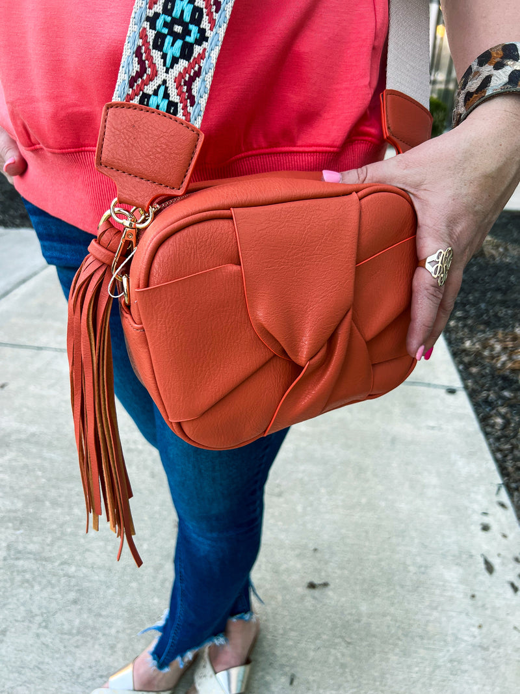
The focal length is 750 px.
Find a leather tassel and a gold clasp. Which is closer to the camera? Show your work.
Leather tassel: pixel (97, 390), depth ≈ 54.2 cm
Gold clasp: pixel (125, 240), depth ≈ 48.2 cm
Depths: 48.2 < 54.2
Answer: gold clasp
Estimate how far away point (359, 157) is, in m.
0.54
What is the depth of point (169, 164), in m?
0.47
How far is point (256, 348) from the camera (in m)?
0.50
